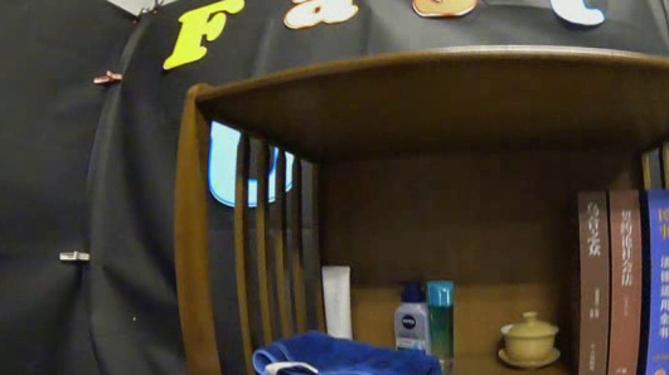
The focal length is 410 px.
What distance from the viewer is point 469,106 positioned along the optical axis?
1.402ft

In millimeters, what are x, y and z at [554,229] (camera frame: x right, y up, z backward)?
(336, -64, -567)

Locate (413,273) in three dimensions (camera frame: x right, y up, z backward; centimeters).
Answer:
(12.6, -15.7, -63.6)

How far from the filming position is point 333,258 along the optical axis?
27.27 inches

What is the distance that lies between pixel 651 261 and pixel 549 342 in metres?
0.195

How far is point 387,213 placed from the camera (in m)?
0.674

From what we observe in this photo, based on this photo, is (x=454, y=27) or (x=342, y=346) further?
(x=454, y=27)

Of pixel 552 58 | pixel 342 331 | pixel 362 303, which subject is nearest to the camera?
pixel 552 58

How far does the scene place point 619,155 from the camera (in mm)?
553

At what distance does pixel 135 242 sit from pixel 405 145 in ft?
3.296

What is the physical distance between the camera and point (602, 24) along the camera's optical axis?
991 mm

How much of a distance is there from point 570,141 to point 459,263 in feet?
0.914

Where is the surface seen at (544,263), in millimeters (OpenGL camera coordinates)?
(320, -126, -561)

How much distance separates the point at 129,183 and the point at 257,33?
68.3cm

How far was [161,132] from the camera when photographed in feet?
4.200

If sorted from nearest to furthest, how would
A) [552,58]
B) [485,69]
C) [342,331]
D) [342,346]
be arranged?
1. [552,58]
2. [485,69]
3. [342,346]
4. [342,331]

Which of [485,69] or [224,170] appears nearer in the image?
[485,69]

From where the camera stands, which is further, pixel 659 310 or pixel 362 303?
pixel 362 303

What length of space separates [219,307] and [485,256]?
0.795 meters

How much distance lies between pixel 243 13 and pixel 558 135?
4.175 ft

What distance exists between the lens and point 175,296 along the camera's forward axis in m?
1.187

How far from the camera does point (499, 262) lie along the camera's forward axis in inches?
23.16

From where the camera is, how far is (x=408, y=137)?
56.6 cm
